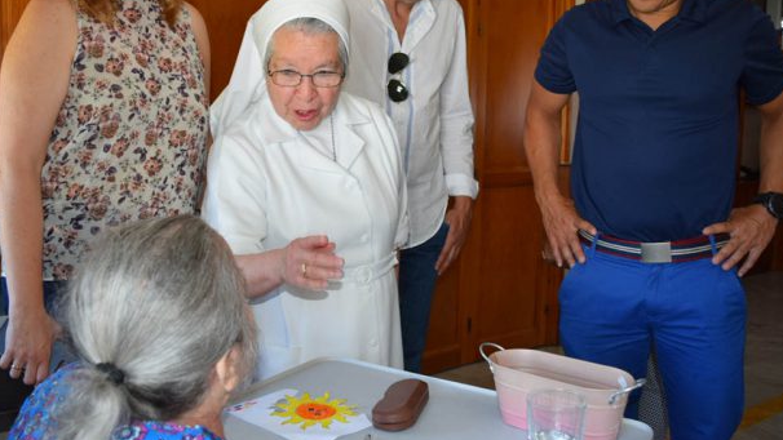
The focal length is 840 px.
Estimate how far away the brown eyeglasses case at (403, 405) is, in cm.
140.9
